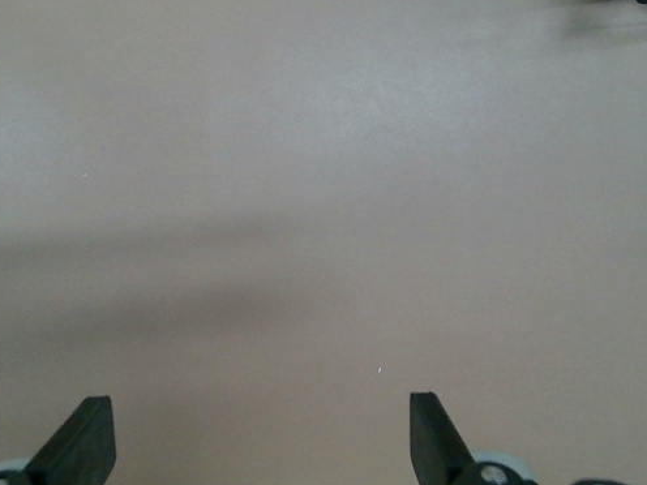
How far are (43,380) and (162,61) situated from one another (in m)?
0.435

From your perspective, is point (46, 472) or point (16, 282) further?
point (16, 282)

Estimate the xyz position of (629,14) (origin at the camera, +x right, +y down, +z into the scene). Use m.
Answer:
(0.349, -0.260, 0.578)

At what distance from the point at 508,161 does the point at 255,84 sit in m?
0.313

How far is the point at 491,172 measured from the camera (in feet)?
2.001

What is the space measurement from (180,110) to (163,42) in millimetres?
79

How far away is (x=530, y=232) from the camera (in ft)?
2.057

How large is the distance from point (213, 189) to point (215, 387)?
25.7 centimetres

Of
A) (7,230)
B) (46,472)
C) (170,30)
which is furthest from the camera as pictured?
(7,230)

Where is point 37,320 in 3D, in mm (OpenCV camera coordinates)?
(-366, 99, 627)

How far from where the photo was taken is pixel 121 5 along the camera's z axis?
21.81 inches

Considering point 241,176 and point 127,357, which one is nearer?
point 241,176

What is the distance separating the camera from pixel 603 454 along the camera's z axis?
2.268 ft

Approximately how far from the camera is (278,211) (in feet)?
2.002

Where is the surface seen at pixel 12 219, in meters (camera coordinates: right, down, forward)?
(-0.385, -0.028, 0.600)

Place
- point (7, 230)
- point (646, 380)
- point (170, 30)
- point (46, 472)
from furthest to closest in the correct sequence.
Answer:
point (646, 380) → point (7, 230) → point (170, 30) → point (46, 472)

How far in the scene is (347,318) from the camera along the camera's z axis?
642mm

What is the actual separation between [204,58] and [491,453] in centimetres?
61.9

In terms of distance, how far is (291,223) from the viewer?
0.614m

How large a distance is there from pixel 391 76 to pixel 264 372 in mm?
398

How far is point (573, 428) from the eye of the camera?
0.682 meters

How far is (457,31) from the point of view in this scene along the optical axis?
57.5cm

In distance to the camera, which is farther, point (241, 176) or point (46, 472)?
point (241, 176)
